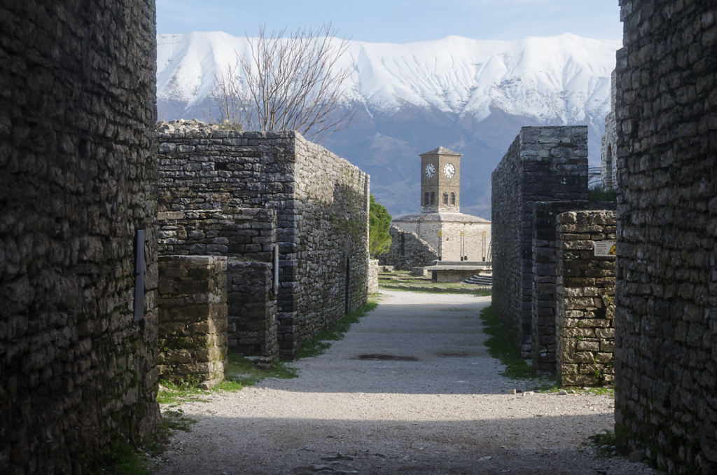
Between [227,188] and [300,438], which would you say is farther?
[227,188]

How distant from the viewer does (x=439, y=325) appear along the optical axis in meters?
18.6

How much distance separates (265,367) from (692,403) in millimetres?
7282

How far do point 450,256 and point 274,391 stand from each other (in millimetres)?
70945

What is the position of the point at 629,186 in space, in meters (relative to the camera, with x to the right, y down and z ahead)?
(2.21, -0.42, 6.04)

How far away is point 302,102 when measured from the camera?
31438mm

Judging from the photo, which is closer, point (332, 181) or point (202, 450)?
point (202, 450)

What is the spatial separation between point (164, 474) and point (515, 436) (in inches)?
128

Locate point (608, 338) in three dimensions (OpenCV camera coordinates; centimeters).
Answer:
(308, 124, 910)

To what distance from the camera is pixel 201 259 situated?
8594mm

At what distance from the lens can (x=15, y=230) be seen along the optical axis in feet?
12.2

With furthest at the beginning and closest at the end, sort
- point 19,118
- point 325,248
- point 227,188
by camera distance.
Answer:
point 325,248 > point 227,188 > point 19,118

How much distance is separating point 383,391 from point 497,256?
1070 cm

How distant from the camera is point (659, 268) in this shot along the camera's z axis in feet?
17.6

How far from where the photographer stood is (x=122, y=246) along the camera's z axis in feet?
18.6

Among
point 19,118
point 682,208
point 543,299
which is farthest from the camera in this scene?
point 543,299

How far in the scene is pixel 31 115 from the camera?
154 inches

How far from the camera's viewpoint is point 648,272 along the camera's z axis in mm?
5605

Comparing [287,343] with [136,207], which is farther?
[287,343]

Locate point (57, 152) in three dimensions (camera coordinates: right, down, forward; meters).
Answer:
(-1.75, -0.49, 4.30)

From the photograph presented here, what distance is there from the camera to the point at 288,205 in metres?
12.8

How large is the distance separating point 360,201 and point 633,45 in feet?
52.9

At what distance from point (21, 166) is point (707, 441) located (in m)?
4.17
